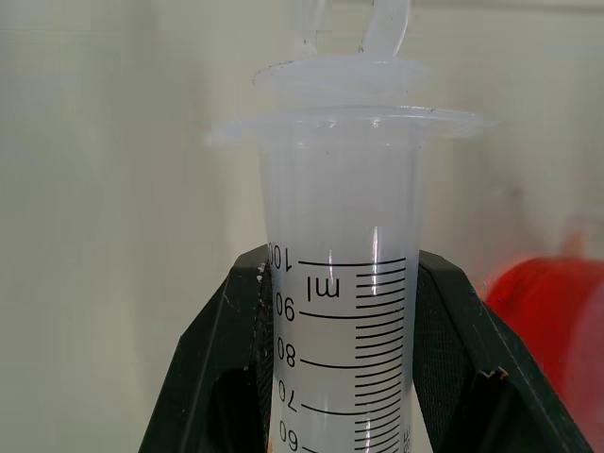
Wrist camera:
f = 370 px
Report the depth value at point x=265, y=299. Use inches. 3.1 in
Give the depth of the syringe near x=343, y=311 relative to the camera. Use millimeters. 76 mm
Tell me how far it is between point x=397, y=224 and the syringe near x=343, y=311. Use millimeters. 21 mm
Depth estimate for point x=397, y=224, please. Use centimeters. 7.4 cm
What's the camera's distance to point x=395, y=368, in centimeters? 7.9 cm
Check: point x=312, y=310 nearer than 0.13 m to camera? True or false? True
